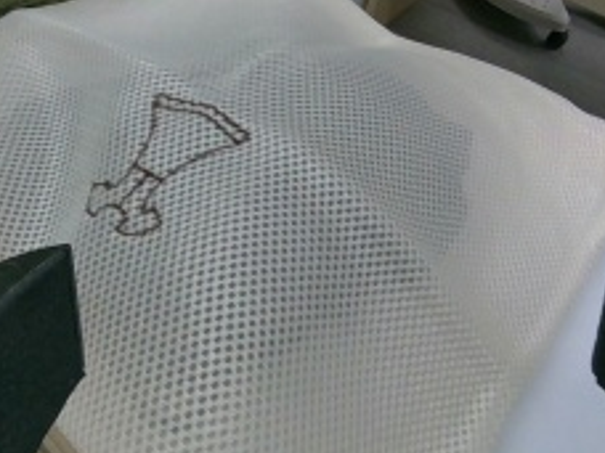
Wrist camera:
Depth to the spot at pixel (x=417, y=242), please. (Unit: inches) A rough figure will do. Depth: 10 in.
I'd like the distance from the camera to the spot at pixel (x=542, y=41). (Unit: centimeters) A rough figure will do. Around 176 cm.
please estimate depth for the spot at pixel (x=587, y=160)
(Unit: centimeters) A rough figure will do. It's 37 cm away.
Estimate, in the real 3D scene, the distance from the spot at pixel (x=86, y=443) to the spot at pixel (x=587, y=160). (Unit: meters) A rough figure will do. approx 0.33 m
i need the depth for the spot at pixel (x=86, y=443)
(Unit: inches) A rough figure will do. The spot at pixel (x=86, y=443) sits about 8 in away.
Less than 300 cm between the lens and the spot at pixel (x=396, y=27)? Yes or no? Yes
